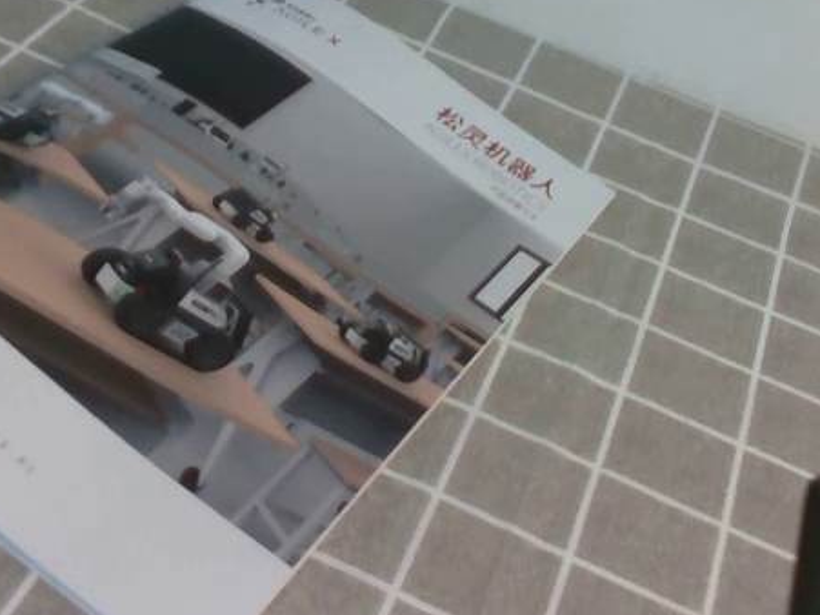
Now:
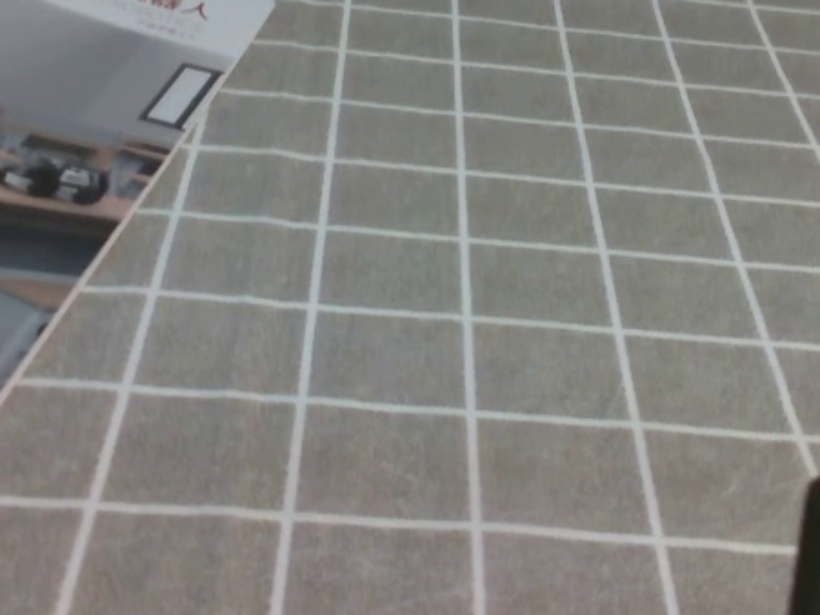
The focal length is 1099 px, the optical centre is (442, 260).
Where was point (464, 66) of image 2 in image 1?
[774, 317]
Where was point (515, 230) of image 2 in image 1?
[776, 530]
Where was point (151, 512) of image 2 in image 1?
out of view
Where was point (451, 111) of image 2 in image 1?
[748, 369]
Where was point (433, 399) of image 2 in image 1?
out of view
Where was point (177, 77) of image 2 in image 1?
[510, 259]
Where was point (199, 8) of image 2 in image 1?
[547, 184]
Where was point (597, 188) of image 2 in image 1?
out of view
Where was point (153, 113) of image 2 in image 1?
[481, 295]
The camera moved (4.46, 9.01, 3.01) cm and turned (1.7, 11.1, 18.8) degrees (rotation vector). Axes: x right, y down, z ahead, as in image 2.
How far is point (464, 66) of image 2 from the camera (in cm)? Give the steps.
In image 1: (774, 317)
Lens distortion: small
Corrected for the turn = (774, 317) rotated by (-1.7, -11.1, -18.8) degrees = (561, 274)
Parallax in y = 274 - 66 = 208 px
Pixels from centre = 274 - 260 = 14 px
Depth = (focal length × move down - pixels from centre × move ahead) / parallax = (1099 × 9.01 - 14 × 3.01) / 208 = (9901.99 - 42.14) / 208 = 9859.85 / 208 = 47.4 cm
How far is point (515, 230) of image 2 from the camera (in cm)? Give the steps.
In image 1: (776, 530)
Lens distortion: small
Corrected for the turn = (776, 530) rotated by (-1.7, -11.1, -18.8) degrees = (629, 467)
Parallax in y = 467 - 230 = 237 px
Pixels from centre = 467 - 260 = 207 px
Depth = (focal length × move down - pixels from centre × move ahead) / parallax = (1099 × 9.01 - 207 × 3.01) / 237 = (9901.99 - 623.07) / 237 = 9278.92 / 237 = 39.2 cm
